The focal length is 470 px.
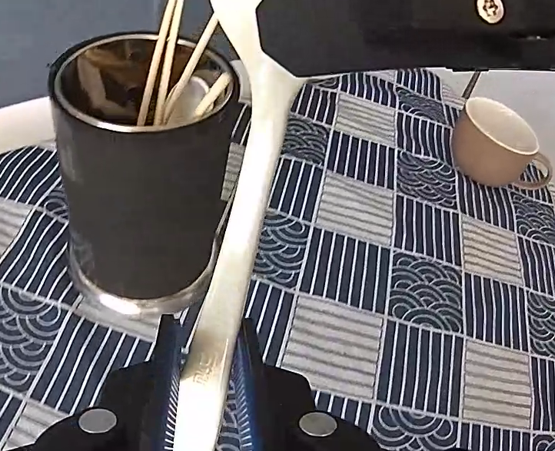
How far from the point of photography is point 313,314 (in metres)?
0.354

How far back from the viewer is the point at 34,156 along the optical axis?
39.1cm

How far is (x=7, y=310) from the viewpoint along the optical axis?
0.295 m

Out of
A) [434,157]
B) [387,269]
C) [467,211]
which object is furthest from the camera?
[434,157]

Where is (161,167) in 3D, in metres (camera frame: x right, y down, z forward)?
(-0.057, -0.029, 0.230)

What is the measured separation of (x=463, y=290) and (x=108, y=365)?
0.303m

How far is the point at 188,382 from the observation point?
4.49 inches

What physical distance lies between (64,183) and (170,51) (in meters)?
0.103

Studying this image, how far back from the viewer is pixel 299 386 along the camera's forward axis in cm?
9.4

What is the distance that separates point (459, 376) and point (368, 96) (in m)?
0.350

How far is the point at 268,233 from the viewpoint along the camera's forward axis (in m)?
0.396

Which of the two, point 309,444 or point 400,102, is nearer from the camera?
point 309,444

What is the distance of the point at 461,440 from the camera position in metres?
0.309

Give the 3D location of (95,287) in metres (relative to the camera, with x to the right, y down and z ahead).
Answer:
(-0.128, 0.045, 0.317)

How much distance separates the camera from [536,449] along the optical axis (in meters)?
0.313

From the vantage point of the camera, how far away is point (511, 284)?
1.371ft

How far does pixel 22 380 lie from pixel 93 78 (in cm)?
20.2

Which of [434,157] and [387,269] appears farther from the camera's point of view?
[434,157]

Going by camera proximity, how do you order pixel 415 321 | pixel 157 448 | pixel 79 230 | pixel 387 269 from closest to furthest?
pixel 157 448 < pixel 79 230 < pixel 415 321 < pixel 387 269

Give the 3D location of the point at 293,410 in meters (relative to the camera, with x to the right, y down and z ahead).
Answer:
(0.004, 0.035, 0.086)

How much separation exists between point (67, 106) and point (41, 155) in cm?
21.4

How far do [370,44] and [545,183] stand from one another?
0.500 meters

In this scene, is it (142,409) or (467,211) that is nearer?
(142,409)
